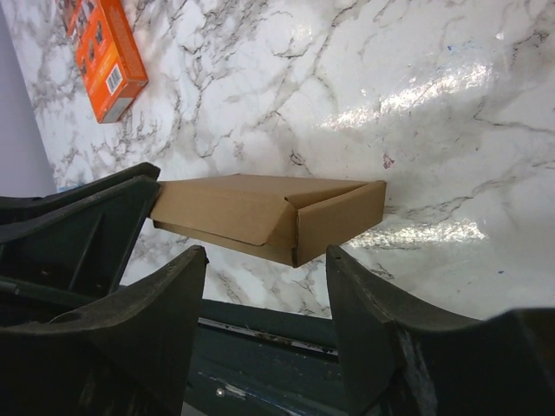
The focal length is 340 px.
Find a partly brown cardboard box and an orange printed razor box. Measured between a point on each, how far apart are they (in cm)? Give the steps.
Partly brown cardboard box: pixel (282, 220), depth ~ 14.0 cm
Orange printed razor box: pixel (110, 65), depth ~ 34.9 cm
Offset in the image plane ~ 23.4 cm
Depth offset = 34.9 - 14.0 = 20.9 cm
Distance = sqrt(offset in the image plane**2 + depth offset**2) = sqrt(23.4**2 + 20.9**2) = 31.4 cm
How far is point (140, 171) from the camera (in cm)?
22.4
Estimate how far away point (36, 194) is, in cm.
67.0
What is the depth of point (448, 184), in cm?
17.8
